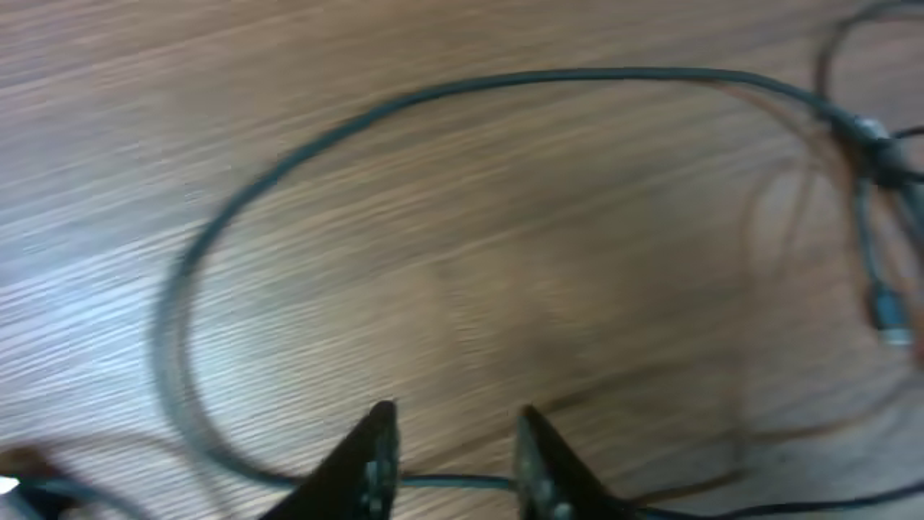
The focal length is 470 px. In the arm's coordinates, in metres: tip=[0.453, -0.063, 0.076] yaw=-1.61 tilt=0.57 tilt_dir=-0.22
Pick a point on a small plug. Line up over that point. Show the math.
Small plug: pixel (887, 304)
Where the gripper would land: (434, 370)
Error right in the picture ≈ 0.208 m
Error up in the picture ≈ 0.027 m
Picture right, in the arm's axes = (cos(yaw), sin(yaw)) = (cos(-1.61), sin(-1.61)) = (-0.039, -0.999)
Picture up, in the arm's axes = (-sin(yaw), cos(yaw)) = (0.999, -0.039)
Move = error right × picture right + error up × picture up = 0.208 × (-0.039, -0.999) + 0.027 × (0.999, -0.039) = (0.019, -0.209) m
Target = tip + move = (0.453, -0.063) + (0.019, -0.209) = (0.472, -0.272) m
Distance to move = √(0.019² + (-0.209)²) = 0.210 m
Lined up already (within 0.02 m)? 0.210 ≥ 0.02, so no
